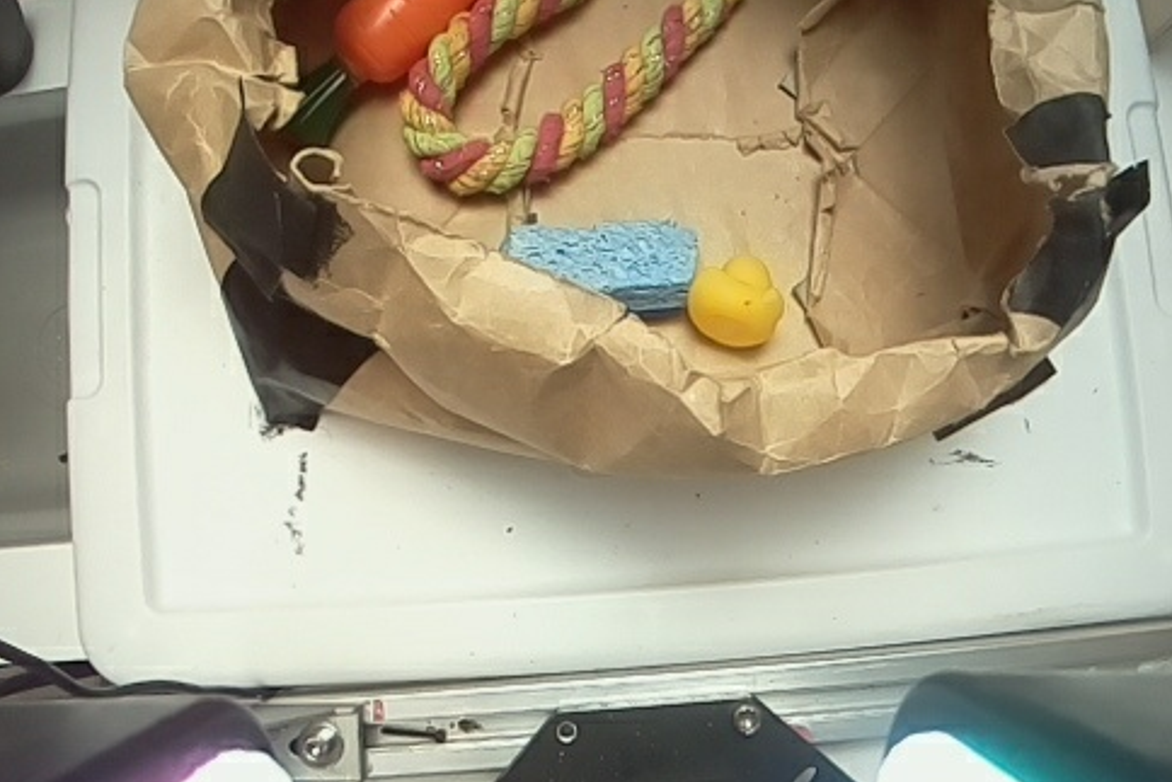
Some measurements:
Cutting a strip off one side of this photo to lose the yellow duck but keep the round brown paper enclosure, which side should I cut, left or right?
right

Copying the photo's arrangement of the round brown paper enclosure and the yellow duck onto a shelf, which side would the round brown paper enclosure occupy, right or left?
left

